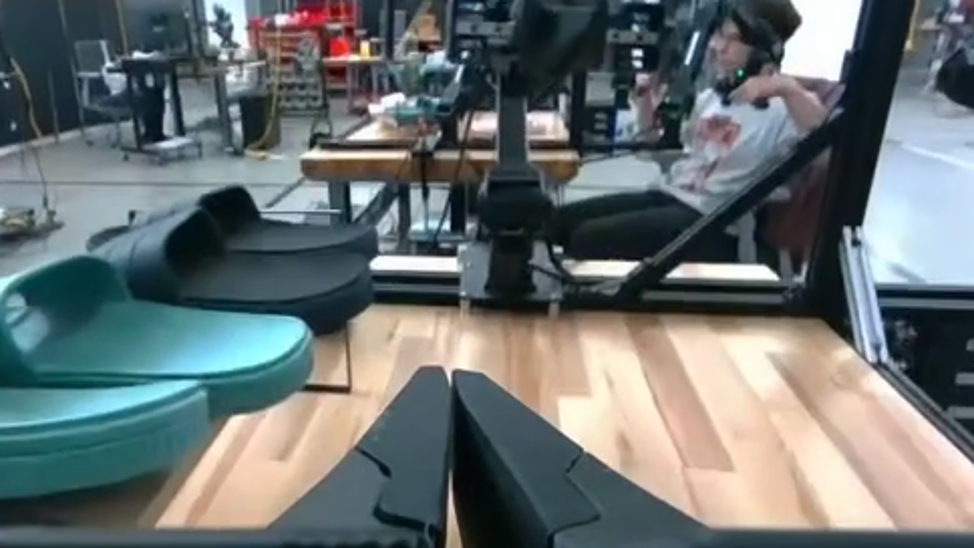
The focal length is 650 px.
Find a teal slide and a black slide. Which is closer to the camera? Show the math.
Teal slide: pixel (65, 333), depth ≈ 38.1 cm
Black slide: pixel (178, 264), depth ≈ 44.4 cm
Compare the depths: 38.1 < 44.4
Answer: teal slide
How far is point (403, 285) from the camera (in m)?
0.873
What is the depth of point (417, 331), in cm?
77.5
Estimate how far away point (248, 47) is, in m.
5.425
